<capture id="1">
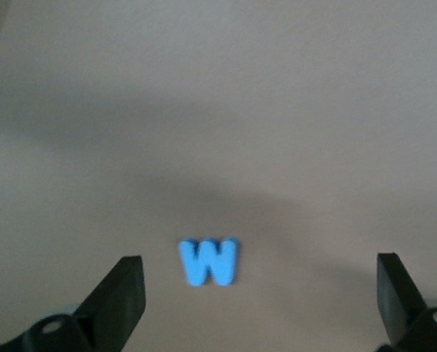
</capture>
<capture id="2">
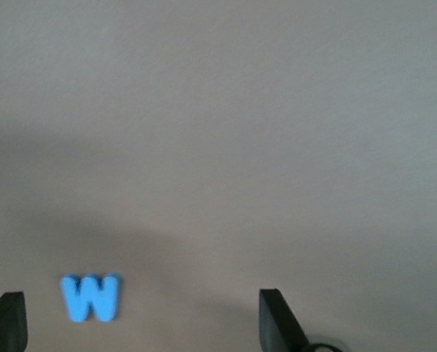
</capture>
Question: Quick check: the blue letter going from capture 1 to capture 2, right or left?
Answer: Left.

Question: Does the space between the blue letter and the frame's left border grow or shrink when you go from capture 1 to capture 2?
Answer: Shrink.

